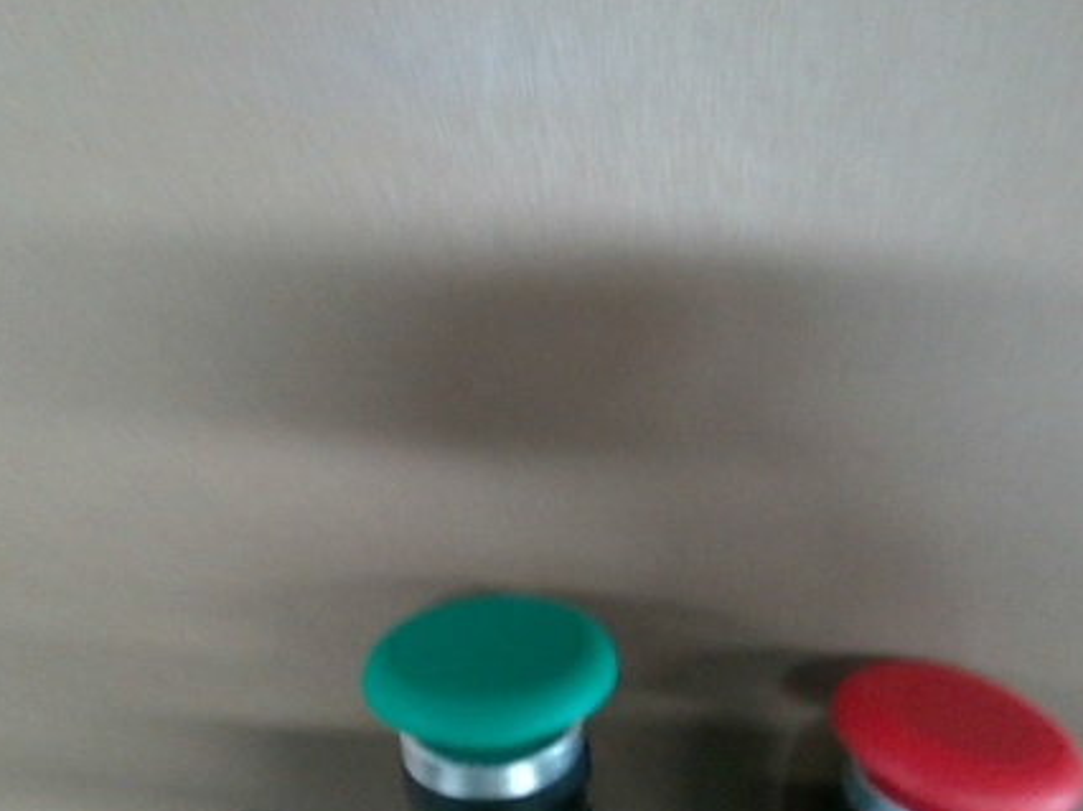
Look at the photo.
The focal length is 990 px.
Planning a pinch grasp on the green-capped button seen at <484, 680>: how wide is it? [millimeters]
~38 millimeters
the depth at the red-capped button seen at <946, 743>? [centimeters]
~15.2 centimeters
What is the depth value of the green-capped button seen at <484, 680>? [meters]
~0.147 meters
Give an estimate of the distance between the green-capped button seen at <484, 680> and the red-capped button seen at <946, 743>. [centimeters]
~7.3 centimeters
